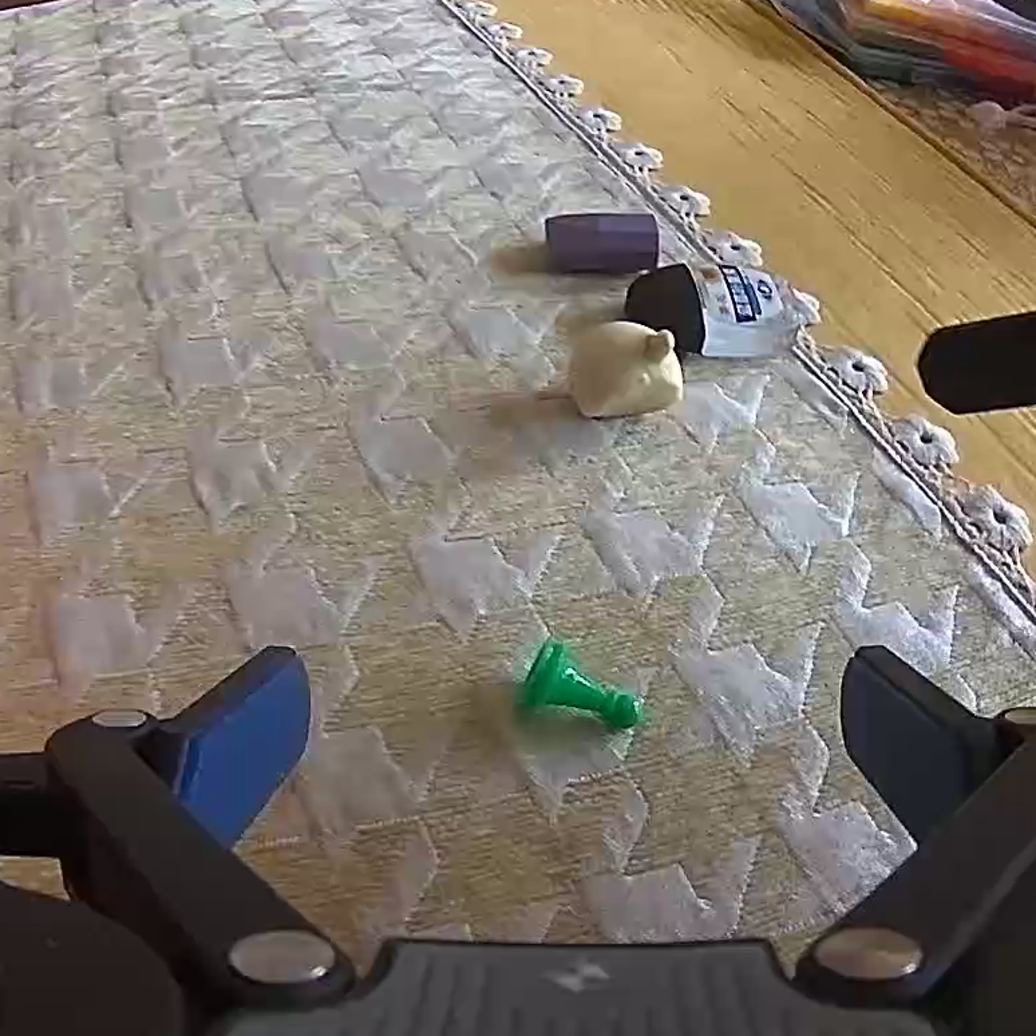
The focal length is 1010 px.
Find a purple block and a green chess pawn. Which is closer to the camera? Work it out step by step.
Purple block: pixel (602, 241), depth ≈ 32.2 cm
Green chess pawn: pixel (578, 689), depth ≈ 20.2 cm
Depths: 20.2 < 32.2
Closer: green chess pawn
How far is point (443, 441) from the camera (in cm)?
26.2
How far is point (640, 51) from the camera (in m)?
0.49
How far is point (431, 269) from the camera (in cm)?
31.9
